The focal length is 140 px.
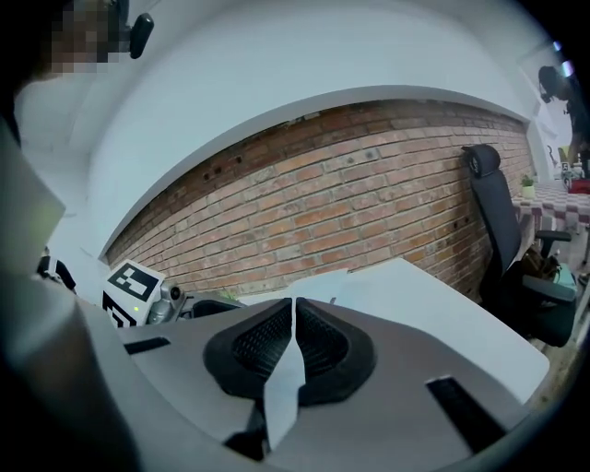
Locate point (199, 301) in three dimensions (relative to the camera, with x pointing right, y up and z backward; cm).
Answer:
(-13.6, -9.8, -16.4)

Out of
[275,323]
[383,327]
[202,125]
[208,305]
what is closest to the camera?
[383,327]

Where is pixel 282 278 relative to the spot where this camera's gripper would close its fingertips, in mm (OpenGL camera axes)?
(-51, -152, -497)

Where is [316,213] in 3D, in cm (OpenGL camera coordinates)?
(8.4, 7.8, -54.6)

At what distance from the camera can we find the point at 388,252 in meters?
0.528

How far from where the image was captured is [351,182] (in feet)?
1.689

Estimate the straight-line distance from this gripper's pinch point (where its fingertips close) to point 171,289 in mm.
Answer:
160

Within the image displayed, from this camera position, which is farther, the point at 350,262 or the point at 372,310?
the point at 350,262

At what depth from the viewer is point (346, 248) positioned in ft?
1.805

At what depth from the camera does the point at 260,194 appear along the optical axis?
0.565m

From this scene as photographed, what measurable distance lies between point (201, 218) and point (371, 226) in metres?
0.787

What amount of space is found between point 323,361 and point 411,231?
25.78 inches

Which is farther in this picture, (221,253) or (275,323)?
(221,253)

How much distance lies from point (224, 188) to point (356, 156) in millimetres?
584

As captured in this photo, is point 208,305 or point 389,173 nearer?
point 208,305

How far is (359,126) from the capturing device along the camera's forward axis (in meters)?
0.470

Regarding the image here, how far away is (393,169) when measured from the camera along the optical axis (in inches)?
18.83

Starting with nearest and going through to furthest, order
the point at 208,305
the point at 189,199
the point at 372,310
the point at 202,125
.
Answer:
the point at 208,305 → the point at 372,310 → the point at 202,125 → the point at 189,199

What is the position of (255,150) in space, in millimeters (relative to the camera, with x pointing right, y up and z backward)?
(-171, 355, -540)

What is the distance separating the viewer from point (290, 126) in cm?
50.6

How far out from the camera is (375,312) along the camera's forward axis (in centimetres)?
31.1

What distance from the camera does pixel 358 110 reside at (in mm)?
456

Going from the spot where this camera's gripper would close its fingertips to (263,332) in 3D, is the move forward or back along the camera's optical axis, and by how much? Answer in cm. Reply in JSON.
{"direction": "back", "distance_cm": 3.5}

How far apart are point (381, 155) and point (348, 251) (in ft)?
1.388

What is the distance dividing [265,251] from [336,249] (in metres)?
0.301

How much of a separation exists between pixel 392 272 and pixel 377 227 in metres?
0.187

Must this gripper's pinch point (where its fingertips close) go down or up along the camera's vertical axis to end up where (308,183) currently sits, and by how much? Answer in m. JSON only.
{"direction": "up", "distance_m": 0.247}
